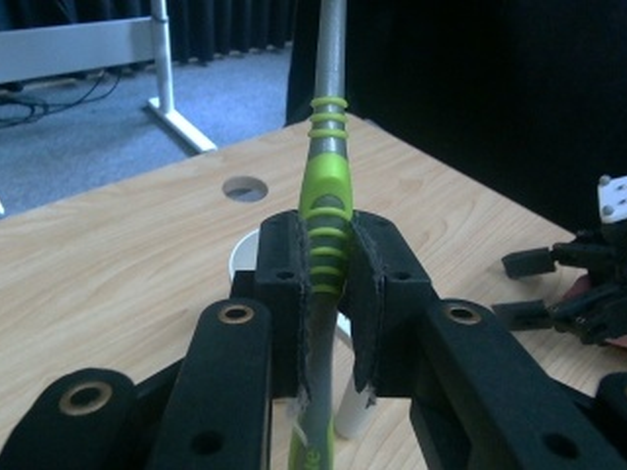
point (336, 106) observed depth: 0.12 m.
green toothbrush visible: Yes.
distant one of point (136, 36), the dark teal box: No dark teal box in view.
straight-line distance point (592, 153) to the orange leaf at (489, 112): Not in this picture.
